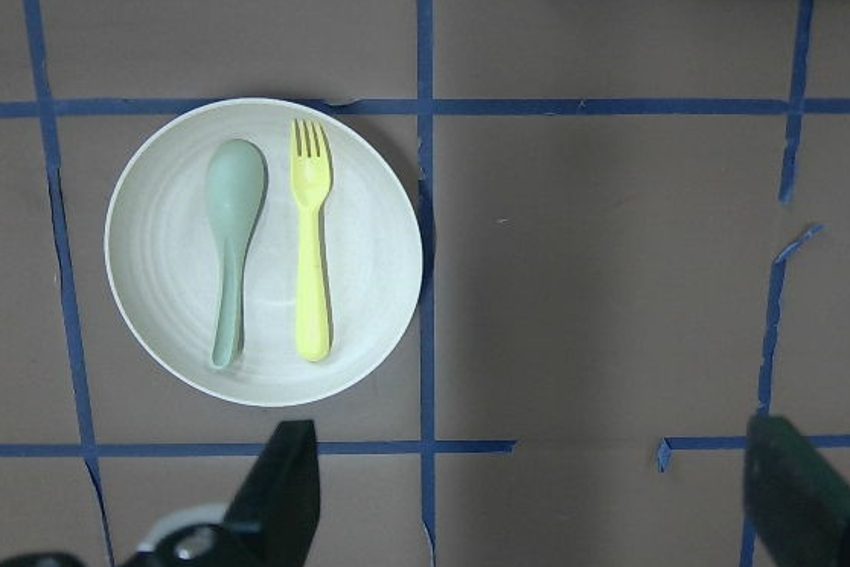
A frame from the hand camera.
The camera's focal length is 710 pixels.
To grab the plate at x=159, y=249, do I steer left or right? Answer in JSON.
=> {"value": "left"}
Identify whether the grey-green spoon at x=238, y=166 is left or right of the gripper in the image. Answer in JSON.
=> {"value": "left"}
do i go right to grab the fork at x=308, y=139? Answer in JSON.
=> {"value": false}
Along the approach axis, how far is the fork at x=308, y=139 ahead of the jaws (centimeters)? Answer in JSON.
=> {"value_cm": 30.2}
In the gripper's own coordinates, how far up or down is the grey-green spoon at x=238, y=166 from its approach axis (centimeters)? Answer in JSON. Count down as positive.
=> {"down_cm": -3.8}
